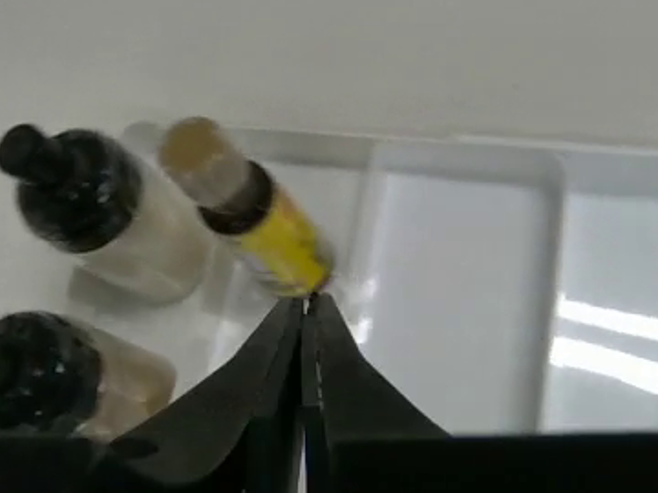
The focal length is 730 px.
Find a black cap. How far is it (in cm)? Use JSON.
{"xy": [33, 157], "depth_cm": 30.7}
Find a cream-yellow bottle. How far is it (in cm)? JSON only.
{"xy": [242, 201], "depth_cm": 30.0}
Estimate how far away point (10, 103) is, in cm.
51.2
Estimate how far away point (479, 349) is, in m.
0.372
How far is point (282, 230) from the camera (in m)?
0.330
